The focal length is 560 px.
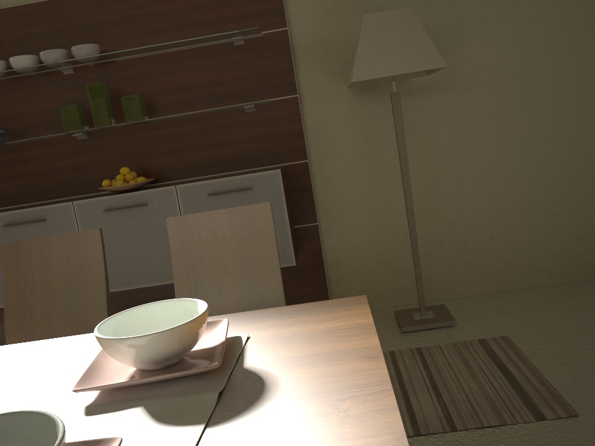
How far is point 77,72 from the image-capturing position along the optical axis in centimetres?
350

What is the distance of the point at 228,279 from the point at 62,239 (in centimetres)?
58

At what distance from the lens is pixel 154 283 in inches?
132

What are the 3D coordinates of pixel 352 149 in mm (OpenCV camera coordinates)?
(345, -463, 3553)

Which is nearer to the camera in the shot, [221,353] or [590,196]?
[221,353]

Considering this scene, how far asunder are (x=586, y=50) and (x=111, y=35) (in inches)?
114

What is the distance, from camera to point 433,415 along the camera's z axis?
2323 mm

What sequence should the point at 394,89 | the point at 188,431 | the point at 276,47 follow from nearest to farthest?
the point at 188,431 < the point at 394,89 < the point at 276,47

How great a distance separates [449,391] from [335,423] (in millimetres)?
1815

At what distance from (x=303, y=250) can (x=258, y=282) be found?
5.90 ft

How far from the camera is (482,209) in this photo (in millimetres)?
3586

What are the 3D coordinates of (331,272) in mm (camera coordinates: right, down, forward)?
(220, 322, 3690)

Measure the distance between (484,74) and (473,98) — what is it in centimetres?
16

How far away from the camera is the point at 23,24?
346 centimetres

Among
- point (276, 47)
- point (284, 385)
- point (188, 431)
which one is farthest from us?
point (276, 47)

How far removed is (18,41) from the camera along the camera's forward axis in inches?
137

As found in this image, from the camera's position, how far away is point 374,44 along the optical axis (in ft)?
9.73

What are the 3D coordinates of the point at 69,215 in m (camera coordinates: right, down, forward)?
(-1.34, -0.05, 3.30)

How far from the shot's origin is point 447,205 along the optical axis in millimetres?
3590

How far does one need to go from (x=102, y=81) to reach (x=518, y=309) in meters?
2.89

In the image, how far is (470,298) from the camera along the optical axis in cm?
365

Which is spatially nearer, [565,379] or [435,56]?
[565,379]

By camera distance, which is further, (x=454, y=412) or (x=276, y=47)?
(x=276, y=47)
